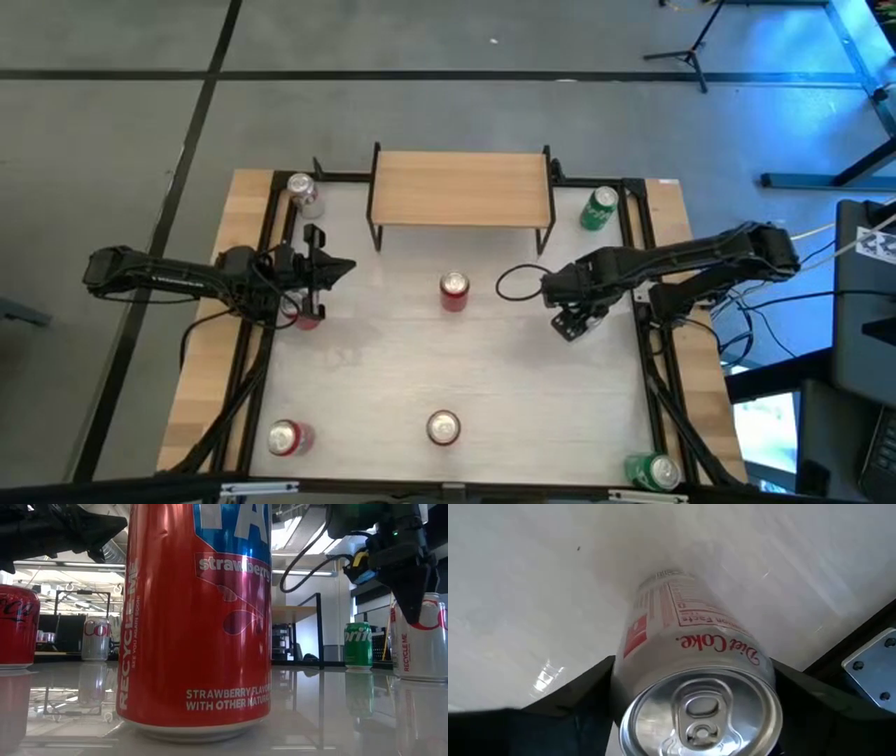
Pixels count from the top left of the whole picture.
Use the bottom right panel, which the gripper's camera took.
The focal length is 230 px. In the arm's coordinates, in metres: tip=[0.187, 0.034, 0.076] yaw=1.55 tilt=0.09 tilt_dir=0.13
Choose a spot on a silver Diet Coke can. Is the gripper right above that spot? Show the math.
Silver Diet Coke can: at (692, 672)
Spot straight below the gripper: (692, 667)
Gap right in the picture ≈ -0.004 m
Gap up in the picture ≈ 0.021 m, ignoring height (the point only appears below the landing spot because of the viewpoint)
Picture right, in the arm's axes = (cos(yaw), sin(yaw)) = (cos(1.55), sin(1.55)) = (0.021, 1.000)
Picture up, in the arm's axes = (-sin(yaw), cos(yaw)) = (-1.000, 0.021)
Move = gap right × picture right + gap up × picture up = -0.004 × (0.021, 1.000) + 0.021 × (-1.000, 0.021) = (-0.021, -0.004) m
Target = tip + move = (0.187, 0.034) + (-0.021, -0.004) = (0.166, 0.030) m
Length of the move = √((-0.021)² + (-0.004)²) = 0.021 m
Lined up (within 0.02 m)? 0.021 ≥ 0.02, so no
